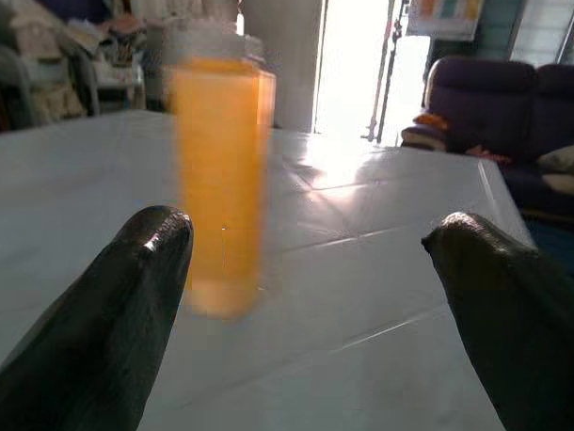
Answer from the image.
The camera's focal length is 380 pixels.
### Tell me how far into the scene the orange bottle at (220, 182) sits, measured from the camera. Report lengths in cm.
21.6 cm

### Give me the range from the camera to pixel (175, 267). Report lengths in cm.
8.8 cm

### What's the camera depth reading for pixel (238, 314)? Report lengths in cm.
23.8 cm

